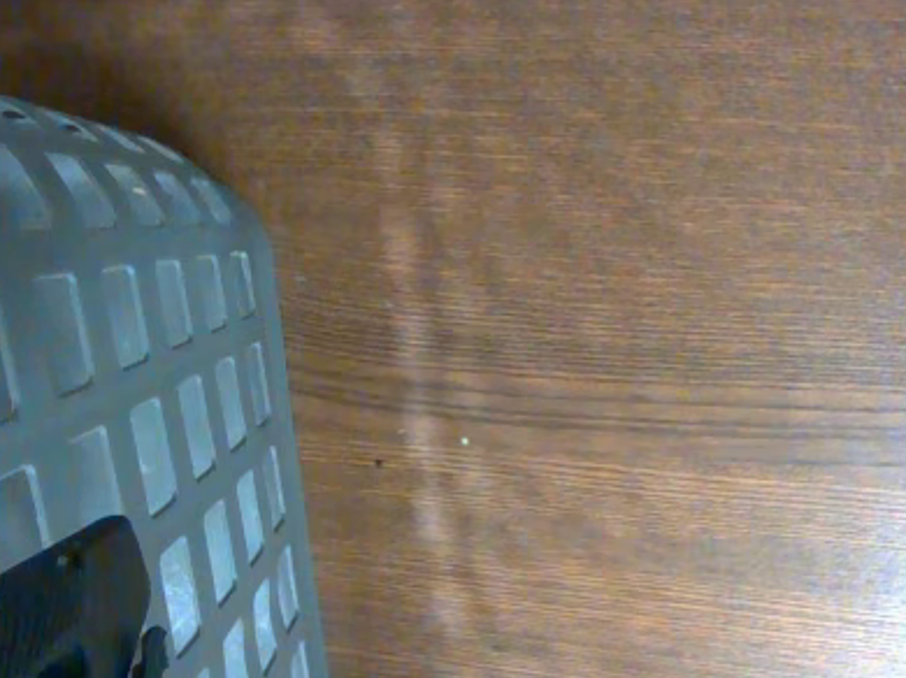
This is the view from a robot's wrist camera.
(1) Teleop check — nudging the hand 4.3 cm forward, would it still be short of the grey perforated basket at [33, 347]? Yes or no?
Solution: yes
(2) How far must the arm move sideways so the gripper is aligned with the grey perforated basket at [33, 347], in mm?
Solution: 99 mm left
